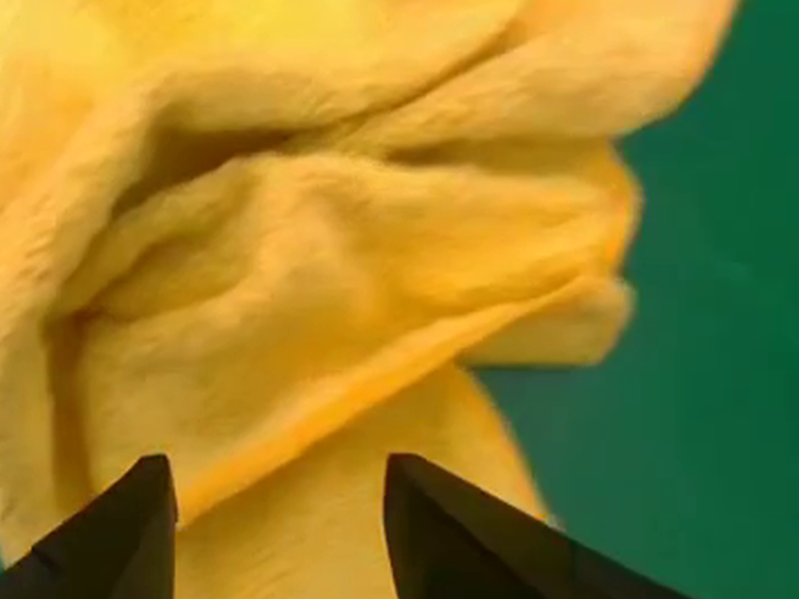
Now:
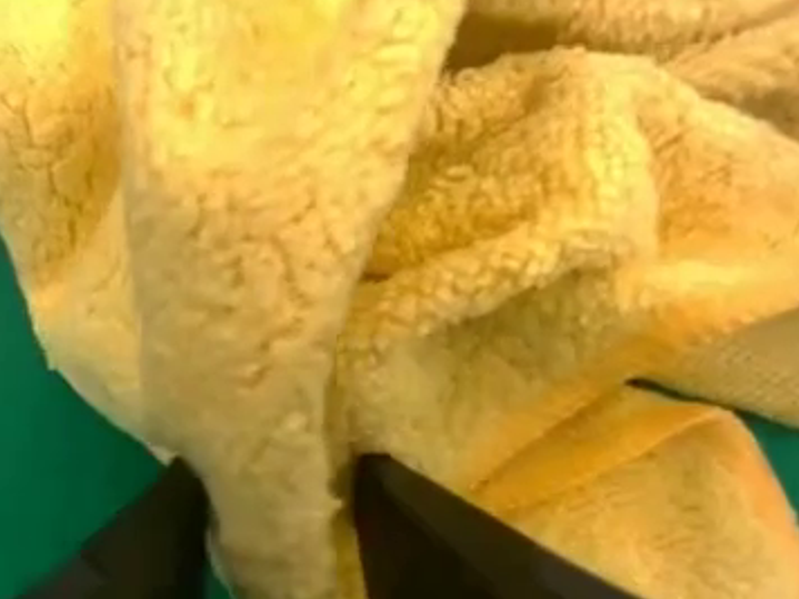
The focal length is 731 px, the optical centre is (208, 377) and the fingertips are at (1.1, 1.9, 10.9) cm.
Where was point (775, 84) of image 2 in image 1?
[440, 138]
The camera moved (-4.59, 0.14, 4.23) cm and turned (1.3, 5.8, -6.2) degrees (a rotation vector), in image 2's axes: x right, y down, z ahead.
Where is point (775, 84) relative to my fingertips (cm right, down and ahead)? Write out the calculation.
Same point in image 1: (440, 138)
Lens distortion: small
Corrected for the turn = (440, 138) rotated by (-1.3, -5.8, 6.2) degrees = (382, 184)
Shift in x = 382 - 775 = -393 px
Pixels from centre = 382 - 208 = 174 px
Depth = (focal length × move right - pixels from centre × move ahead) / shift = (731 × (-4.59) - 174 × 4.23) / (-393) = (-3355.29 - 736.02) / (-393) = -4091.31 / (-393) = 10.4 cm
Right of the camera = (x - centre x) × depth / focal length = (775 - 208) × 10.4 / 731 = 8.1 cm
Down from the camera = (y - centre y) × depth / focal length = (84 - 377) × 10.4 / 731 = -4.2 cm
From the fingertips = (right, down, depth) - fingertips = (8.1, -4.2, 10.4) - (1.1, 1.9, 10.9) = (7.0, -6.1, -0.5) cm
Would the fingertips close on that exact spot? no
